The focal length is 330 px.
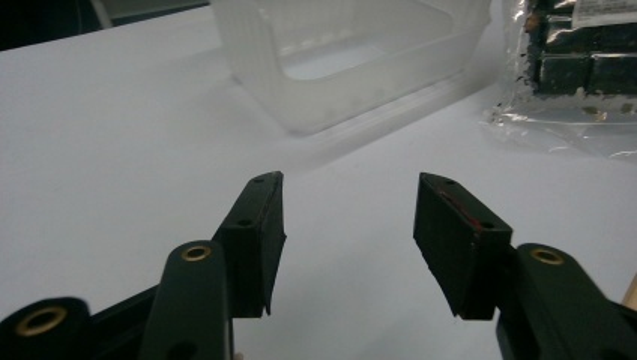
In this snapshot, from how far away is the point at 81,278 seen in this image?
17.4cm

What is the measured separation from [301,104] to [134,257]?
0.465 feet

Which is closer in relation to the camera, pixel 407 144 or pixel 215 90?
pixel 407 144

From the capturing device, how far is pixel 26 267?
177mm

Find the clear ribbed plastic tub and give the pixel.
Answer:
(353, 57)

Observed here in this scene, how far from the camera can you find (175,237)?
0.631ft

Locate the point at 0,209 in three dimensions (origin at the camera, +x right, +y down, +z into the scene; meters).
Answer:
(-0.198, 0.018, 0.202)

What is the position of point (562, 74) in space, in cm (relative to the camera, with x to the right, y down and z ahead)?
(19.2, -8.4, 25.4)

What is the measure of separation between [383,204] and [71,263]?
18.6 centimetres

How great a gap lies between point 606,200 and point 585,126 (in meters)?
0.088

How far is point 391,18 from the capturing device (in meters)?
0.319

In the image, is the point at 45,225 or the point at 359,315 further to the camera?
the point at 45,225

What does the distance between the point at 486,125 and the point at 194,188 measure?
0.783ft

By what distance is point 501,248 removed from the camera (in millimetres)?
71

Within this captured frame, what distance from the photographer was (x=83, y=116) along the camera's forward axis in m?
0.265

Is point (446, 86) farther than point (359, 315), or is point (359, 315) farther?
point (446, 86)

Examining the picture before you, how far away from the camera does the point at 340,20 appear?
1.170 ft

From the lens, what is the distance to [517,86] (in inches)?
10.92
